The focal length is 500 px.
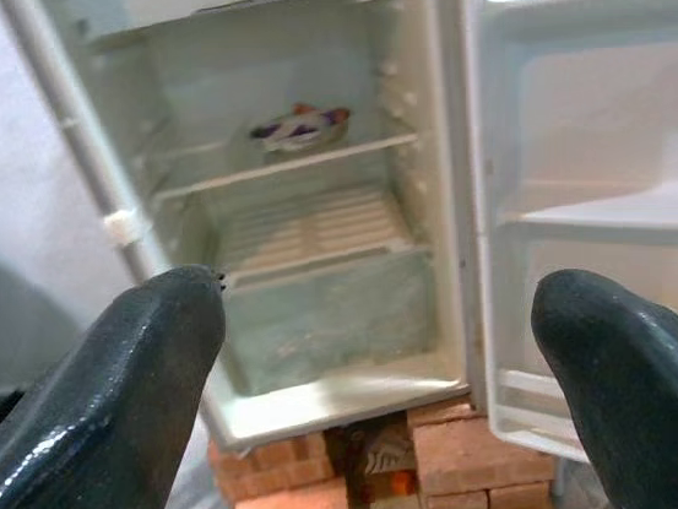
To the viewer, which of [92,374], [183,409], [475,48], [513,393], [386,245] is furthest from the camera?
[386,245]

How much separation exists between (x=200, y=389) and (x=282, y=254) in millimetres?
704

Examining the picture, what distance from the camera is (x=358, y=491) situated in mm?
911

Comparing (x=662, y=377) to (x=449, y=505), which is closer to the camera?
(x=662, y=377)

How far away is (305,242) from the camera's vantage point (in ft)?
2.667

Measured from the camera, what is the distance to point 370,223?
0.827m

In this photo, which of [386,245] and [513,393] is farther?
[386,245]

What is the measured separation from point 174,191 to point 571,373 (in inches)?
25.53

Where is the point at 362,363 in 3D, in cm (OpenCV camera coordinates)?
(4.0, 19.2, 87.6)

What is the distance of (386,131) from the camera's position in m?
0.861

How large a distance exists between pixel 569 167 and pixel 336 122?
0.358 meters

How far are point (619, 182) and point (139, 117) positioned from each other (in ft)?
1.989

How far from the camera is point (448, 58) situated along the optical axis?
1.754 feet

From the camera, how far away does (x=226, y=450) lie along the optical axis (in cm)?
81.6

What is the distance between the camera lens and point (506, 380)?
61.3 cm

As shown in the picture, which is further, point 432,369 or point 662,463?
point 432,369

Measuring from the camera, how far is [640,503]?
6.9 centimetres

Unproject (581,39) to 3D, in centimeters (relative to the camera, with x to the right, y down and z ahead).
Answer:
(20.9, -18.5, 42.9)

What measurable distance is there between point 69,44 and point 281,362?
546mm

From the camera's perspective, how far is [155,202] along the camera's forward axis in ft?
2.232

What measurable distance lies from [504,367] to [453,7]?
412mm

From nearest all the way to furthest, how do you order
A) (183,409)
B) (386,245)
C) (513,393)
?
(183,409), (513,393), (386,245)

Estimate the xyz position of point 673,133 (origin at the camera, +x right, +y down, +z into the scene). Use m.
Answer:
(0.301, -0.109, 0.443)
